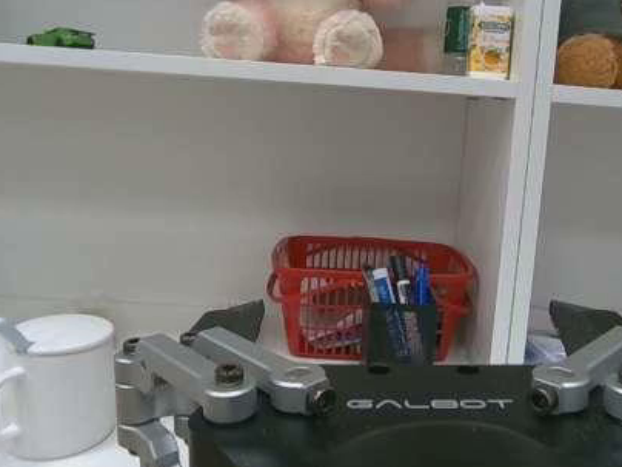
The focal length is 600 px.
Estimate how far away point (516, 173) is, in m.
0.641
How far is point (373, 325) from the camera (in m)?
0.623
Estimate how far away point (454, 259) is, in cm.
83.9
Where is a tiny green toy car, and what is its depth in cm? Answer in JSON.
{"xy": [60, 37], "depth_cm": 64.0}
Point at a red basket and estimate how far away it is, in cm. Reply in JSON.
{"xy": [342, 279], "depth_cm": 69.2}
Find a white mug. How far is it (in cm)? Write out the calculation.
Pixel: (50, 383)
Edge pixels: (46, 316), (46, 460)
Apparent size = 460 - 316 = 144 px
Real size ≈ 12.0 cm
Depth = focal length × real size / apparent size = 600 × 12.0 / 144 = 50.0 cm
